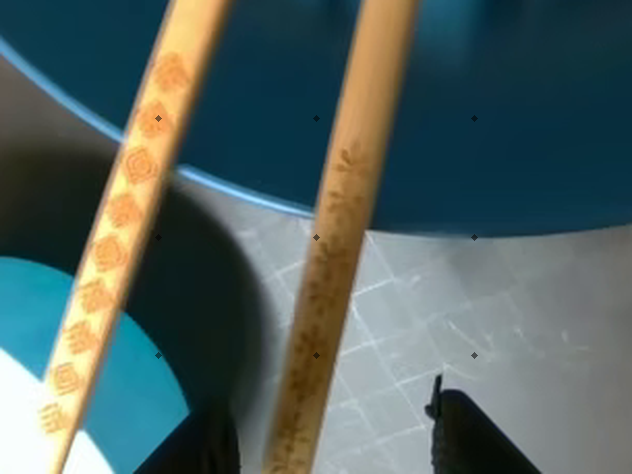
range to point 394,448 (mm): 171
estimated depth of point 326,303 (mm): 94
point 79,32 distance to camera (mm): 120
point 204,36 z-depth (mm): 92
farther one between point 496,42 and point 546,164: point 496,42
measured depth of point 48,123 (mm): 169
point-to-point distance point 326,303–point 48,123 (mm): 109
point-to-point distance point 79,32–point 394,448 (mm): 121
